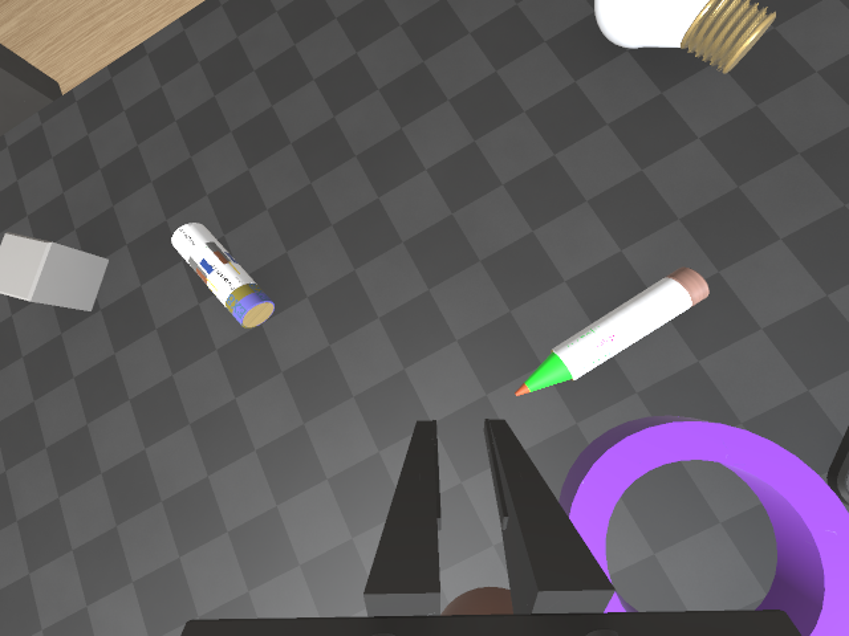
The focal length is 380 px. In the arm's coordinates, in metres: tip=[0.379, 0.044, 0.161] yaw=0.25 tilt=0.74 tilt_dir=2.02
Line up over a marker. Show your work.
Marker: pixel (620, 329)
Where the gripper would land, going straight down: (474, 404)
Error right in the picture ≈ 0.067 m
Error up in the picture ≈ 0.033 m
Picture right, in the arm's axes = (cos(yaw), sin(yaw)) = (cos(0.25), sin(0.25)) = (0.969, 0.247)
Picture up, in the arm's axes = (-sin(yaw), cos(yaw)) = (-0.247, 0.969)
Move = error right × picture right + error up × picture up = 0.067 × (0.969, 0.247) + 0.033 × (-0.247, 0.969) = (0.057, 0.049) m
Target = tip + move = (0.379, 0.044) + (0.057, 0.049) = (0.436, 0.093) m
Length of the move = √(0.057² + 0.049²) = 0.075 m
Lined up before the move (within 0.02 m)? 0.075 ≥ 0.02, so no
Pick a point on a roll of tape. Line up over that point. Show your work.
Roll of tape: pixel (778, 486)
Where the gripper would land, going straight down: (474, 404)
Error right in the picture ≈ 0.117 m
Error up in the picture ≈ -0.031 m
Picture right, in the arm's axes = (cos(yaw), sin(yaw)) = (cos(0.25), sin(0.25)) = (0.969, 0.247)
Picture up, in the arm's axes = (-sin(yaw), cos(yaw)) = (-0.247, 0.969)
Move = error right × picture right + error up × picture up = 0.117 × (0.969, 0.247) + (-0.031) × (-0.247, 0.969) = (0.121, -0.001) m
Target = tip + move = (0.379, 0.044) + (0.121, -0.001) = (0.500, 0.043) m
Length of the move = √(0.121² + (-0.001)²) = 0.121 m
Lined up before the move (within 0.02 m)? 0.121 ≥ 0.02, so no
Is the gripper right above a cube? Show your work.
Cube: pixel (49, 272)
Where the gripper would land, going straight down: (474, 404)
Error right in the picture ≈ -0.238 m
Error up in the picture ≈ 0.077 m
Picture right, in the arm's axes = (cos(yaw), sin(yaw)) = (cos(0.25), sin(0.25)) = (0.969, 0.247)
Picture up, in the arm's axes = (-sin(yaw), cos(yaw)) = (-0.247, 0.969)
Move = error right × picture right + error up × picture up = -0.238 × (0.969, 0.247) + 0.077 × (-0.247, 0.969) = (-0.250, 0.016) m
Target = tip + move = (0.379, 0.044) + (-0.250, 0.016) = (0.129, 0.060) m
Length of the move = √((-0.250)² + 0.016²) = 0.251 m
Lined up (within 0.02 m)? 0.251 ≥ 0.02, so no
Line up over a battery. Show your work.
Battery: pixel (223, 274)
Where the gripper would land, going straight down: (474, 404)
Error right in the picture ≈ -0.134 m
Error up in the picture ≈ 0.071 m
Picture right, in the arm's axes = (cos(yaw), sin(yaw)) = (cos(0.25), sin(0.25)) = (0.969, 0.247)
Picture up, in the arm's axes = (-sin(yaw), cos(yaw)) = (-0.247, 0.969)
Move = error right × picture right + error up × picture up = -0.134 × (0.969, 0.247) + 0.071 × (-0.247, 0.969) = (-0.147, 0.036) m
Target = tip + move = (0.379, 0.044) + (-0.147, 0.036) = (0.232, 0.080) m
Length of the move = √((-0.147)² + 0.036²) = 0.151 m
Lined up before the move (within 0.02 m)? 0.151 ≥ 0.02, so no
